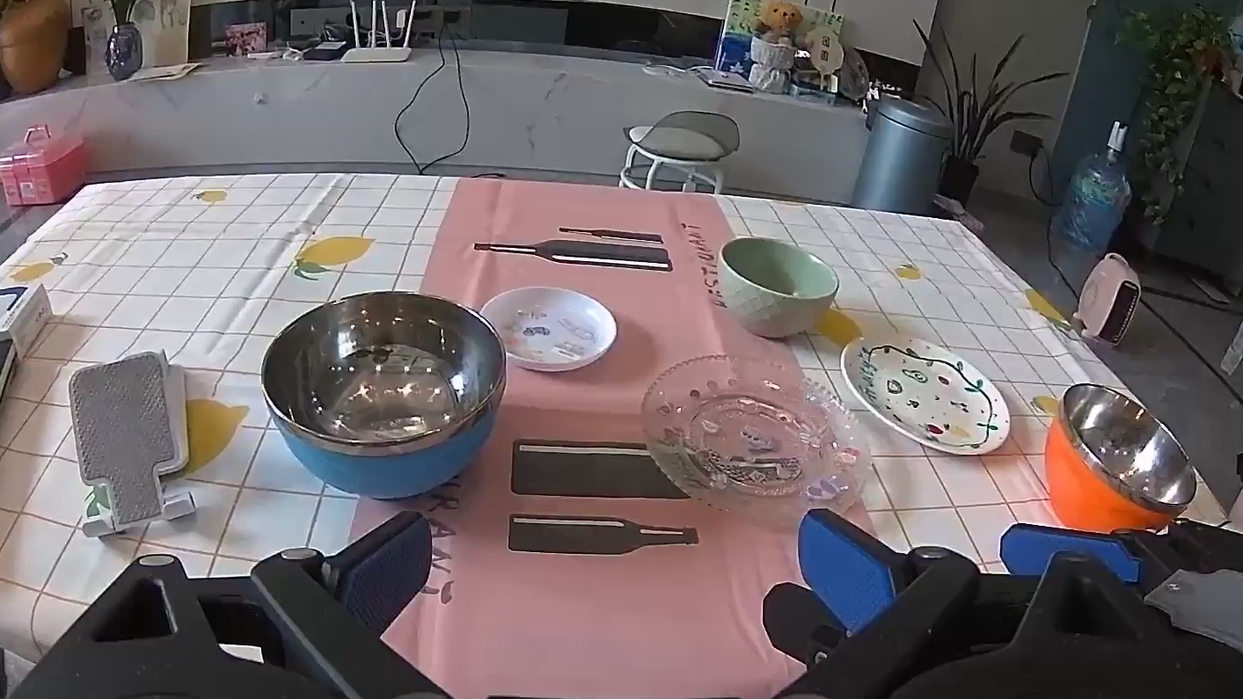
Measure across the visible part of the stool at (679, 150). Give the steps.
Real size ≈ 25.5 cm
Edges: (629, 147), (729, 154)
Apparent size = √((729 - 629)² + (154 - 147)²) = 100 px
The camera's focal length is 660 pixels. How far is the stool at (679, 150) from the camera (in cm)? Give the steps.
Depth = focal length · real size / apparent size = 660 · 25.5 / 100 = 168.3 cm
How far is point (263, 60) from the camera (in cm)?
161.3
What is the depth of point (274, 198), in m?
0.610
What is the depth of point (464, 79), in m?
1.653
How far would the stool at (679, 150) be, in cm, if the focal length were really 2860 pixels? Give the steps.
Depth = focal length · real size / apparent size = 2860 · 25.5 / 100 = 729.3 cm
